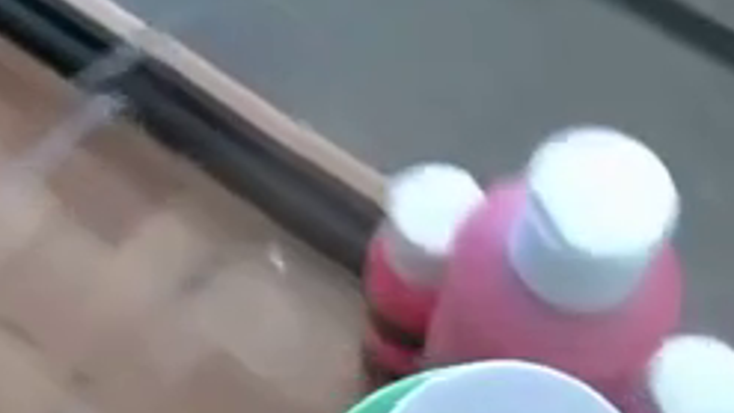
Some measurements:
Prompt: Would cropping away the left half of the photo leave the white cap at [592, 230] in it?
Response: yes

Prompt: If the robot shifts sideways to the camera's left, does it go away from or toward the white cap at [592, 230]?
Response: away from

